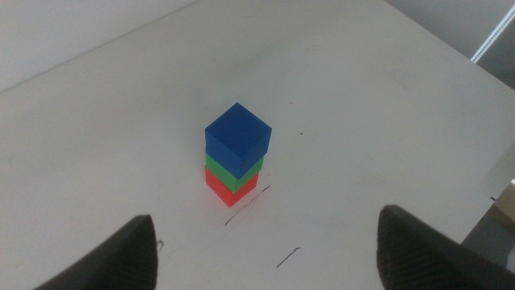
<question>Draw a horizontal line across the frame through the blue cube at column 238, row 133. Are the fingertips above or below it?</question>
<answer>In the frame, the fingertips are below the blue cube at column 238, row 133.</answer>
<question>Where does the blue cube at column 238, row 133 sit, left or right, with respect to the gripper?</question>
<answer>With the gripper as reference, the blue cube at column 238, row 133 sits to the left.</answer>
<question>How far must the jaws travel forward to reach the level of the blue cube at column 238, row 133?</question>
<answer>The gripper's remaining advance to be level with the blue cube at column 238, row 133 is 26.6 centimeters.</answer>
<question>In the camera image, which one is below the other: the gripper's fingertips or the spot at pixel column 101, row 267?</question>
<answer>The spot at pixel column 101, row 267 appears below the gripper's fingertips in the camera image.</answer>
